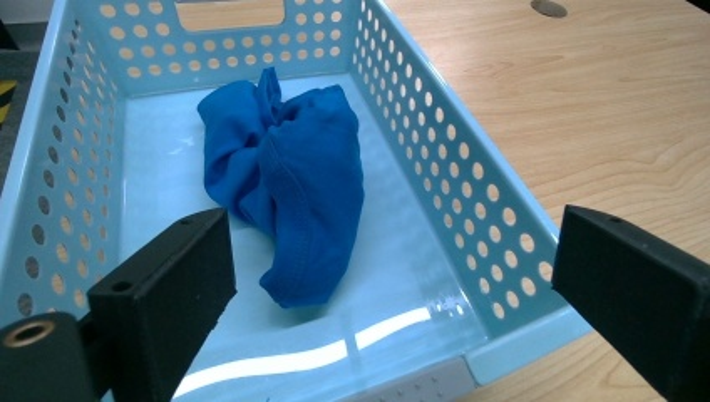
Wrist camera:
From the camera's viewpoint, is the point at (x=434, y=210) closer in than the crumpled blue cloth at (x=288, y=186)?
no
From the camera's viewpoint, is the point at (x=519, y=228) closer in than the point at (x=612, y=156)?
yes
From the camera's viewpoint, is the light blue perforated basket at (x=436, y=159) closer in than the point at (x=334, y=51)?
yes
